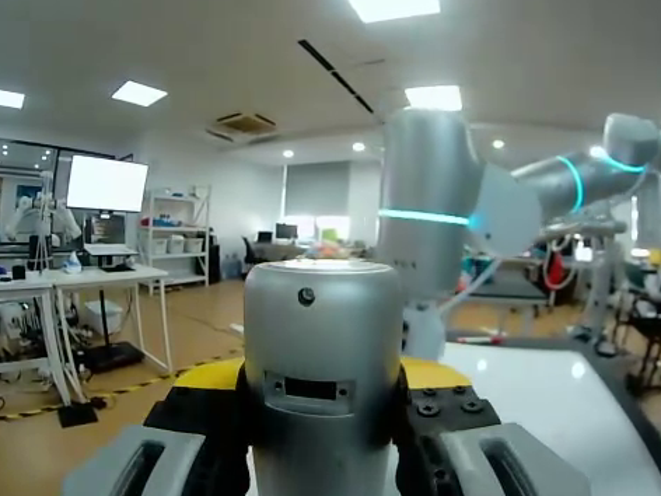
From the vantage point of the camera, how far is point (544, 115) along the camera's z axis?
276.7 cm

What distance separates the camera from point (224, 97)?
10.163 ft

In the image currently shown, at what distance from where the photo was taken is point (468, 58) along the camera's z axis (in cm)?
205.2

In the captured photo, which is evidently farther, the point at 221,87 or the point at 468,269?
the point at 221,87

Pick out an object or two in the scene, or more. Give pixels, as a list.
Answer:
- probe [322, 362]

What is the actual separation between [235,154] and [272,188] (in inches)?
44.26

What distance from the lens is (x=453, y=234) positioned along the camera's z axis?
0.27m

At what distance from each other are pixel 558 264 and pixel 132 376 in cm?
478.8

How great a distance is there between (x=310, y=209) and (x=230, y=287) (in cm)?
212.3

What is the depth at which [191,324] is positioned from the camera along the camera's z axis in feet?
9.30

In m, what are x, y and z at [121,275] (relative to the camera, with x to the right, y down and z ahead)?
(-1.252, 0.180, 1.456)

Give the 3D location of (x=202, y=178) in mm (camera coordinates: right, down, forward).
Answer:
(-2290, -1220, 4853)

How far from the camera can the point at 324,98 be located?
127.37 inches

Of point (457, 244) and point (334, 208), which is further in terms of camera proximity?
point (334, 208)

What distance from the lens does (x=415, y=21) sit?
5.537 ft

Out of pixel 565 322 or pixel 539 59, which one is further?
pixel 565 322

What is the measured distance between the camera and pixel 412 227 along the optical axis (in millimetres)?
274

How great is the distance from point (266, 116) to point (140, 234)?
2.65 meters
